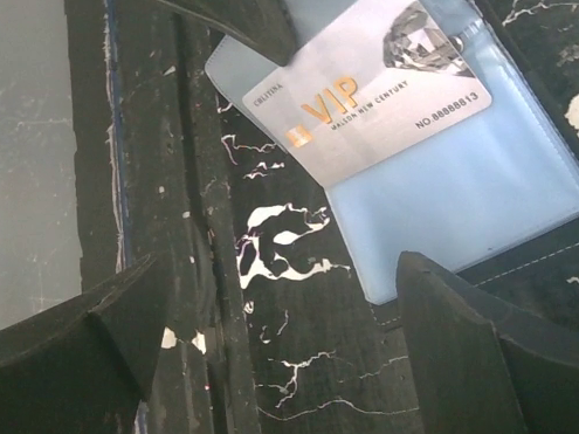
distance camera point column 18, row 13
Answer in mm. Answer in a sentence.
Seen from the camera, point column 18, row 13 lies at a depth of 473 mm.
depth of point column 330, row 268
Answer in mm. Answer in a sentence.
Measured from the camera, point column 330, row 268 is 234 mm away.
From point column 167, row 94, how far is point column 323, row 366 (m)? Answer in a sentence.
The straight-line distance between point column 167, row 94 and point column 323, row 366 is 0.196 m.
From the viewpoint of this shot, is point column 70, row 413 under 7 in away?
yep
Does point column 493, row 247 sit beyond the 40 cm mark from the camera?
nope
